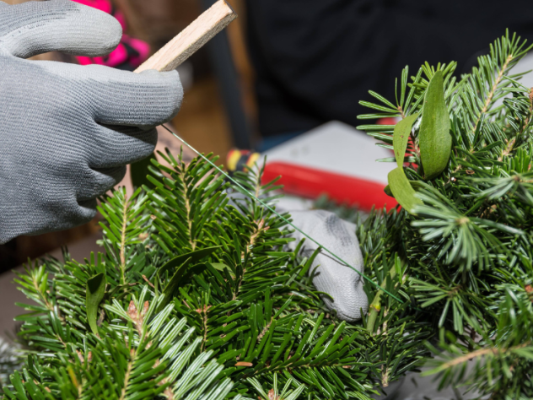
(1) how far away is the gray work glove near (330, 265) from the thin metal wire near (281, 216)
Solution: 4.2 cm.
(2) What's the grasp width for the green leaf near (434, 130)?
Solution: 1.5 cm.
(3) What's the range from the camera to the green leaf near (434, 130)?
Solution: 31.4 cm.
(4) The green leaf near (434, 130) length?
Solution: 5.6 cm.
